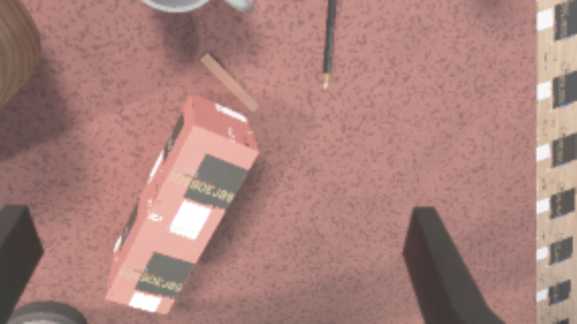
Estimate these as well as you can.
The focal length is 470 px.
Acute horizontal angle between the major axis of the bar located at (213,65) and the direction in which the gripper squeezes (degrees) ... 48
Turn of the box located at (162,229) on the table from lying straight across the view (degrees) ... 60
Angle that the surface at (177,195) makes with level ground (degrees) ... 0
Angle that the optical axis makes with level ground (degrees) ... 60
